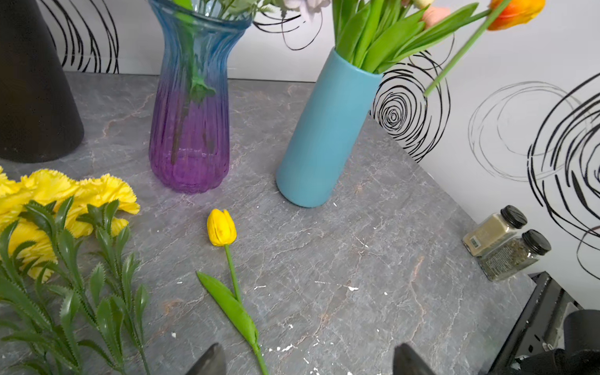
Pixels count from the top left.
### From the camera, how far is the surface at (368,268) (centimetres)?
Estimated at 40.3 centimetres.

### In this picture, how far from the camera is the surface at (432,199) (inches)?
That's 23.3 inches.

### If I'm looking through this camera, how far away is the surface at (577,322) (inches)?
11.9 inches or so.

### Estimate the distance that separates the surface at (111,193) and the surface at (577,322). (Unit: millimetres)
Estimated: 574 millimetres.

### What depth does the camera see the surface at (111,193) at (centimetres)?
It's roughly 30.2 centimetres from the lens.

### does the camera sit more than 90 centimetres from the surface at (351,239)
no

